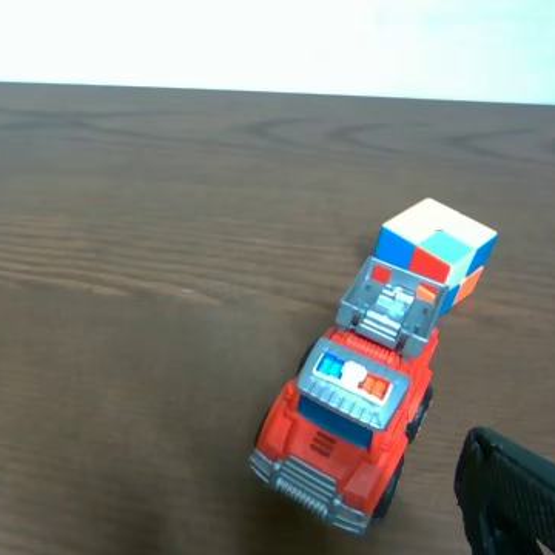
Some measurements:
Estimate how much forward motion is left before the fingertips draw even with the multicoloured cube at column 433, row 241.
203 millimetres
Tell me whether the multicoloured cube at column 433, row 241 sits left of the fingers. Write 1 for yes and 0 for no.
0
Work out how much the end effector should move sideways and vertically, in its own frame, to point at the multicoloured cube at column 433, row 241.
right by 132 millimetres, down by 37 millimetres
